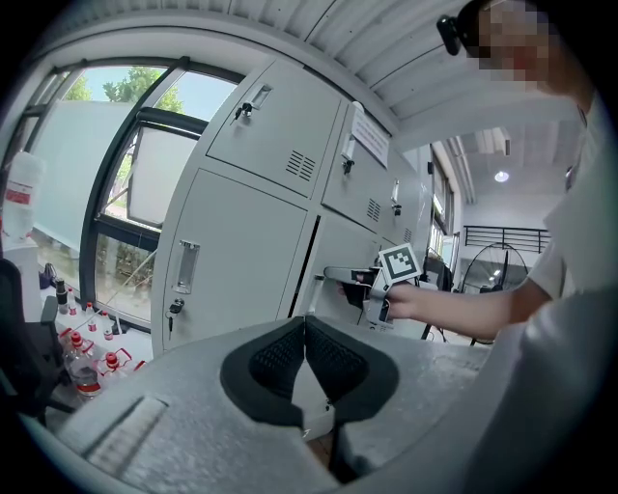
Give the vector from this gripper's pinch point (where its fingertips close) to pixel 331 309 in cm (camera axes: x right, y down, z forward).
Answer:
(6.5, 14.3, 31.1)

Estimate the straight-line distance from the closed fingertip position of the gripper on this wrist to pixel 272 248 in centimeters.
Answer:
23.5

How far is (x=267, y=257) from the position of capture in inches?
12.58

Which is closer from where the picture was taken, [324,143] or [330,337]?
[330,337]

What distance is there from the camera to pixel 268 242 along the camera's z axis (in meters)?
0.318

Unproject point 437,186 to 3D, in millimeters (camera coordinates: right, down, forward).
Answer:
(3514, -1585, 3002)

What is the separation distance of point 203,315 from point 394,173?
80.2 cm

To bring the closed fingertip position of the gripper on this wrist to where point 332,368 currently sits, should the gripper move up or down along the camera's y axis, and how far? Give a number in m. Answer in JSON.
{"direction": "down", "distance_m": 0.022}

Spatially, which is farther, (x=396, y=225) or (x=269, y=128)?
(x=396, y=225)

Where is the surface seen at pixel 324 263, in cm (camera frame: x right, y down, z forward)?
(4.7, 5.1, 39.5)

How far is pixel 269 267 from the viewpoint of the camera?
32.3cm

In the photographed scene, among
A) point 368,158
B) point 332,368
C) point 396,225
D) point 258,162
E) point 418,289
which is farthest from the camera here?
point 396,225

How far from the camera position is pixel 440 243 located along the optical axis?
122.30 inches

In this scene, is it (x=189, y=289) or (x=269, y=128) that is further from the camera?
(x=269, y=128)

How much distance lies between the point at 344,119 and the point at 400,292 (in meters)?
0.541

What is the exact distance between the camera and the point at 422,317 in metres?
0.230

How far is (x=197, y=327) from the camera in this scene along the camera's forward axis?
25.0cm

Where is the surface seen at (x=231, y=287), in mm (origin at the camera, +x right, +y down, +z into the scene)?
(-163, 90, 285)

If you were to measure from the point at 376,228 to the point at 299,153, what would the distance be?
35.0 cm

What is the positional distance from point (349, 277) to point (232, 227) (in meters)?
0.263

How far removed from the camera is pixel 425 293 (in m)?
0.233

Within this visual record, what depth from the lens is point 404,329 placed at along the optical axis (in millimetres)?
617

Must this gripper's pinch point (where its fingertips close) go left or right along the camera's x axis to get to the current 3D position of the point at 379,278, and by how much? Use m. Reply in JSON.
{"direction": "right", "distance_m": 0.124}

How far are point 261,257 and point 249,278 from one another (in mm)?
54

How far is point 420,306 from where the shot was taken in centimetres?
23.2

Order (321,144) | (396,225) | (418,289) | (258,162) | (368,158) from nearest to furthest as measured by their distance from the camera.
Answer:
(418,289)
(258,162)
(321,144)
(368,158)
(396,225)

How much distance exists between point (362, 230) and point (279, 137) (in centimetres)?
36.0
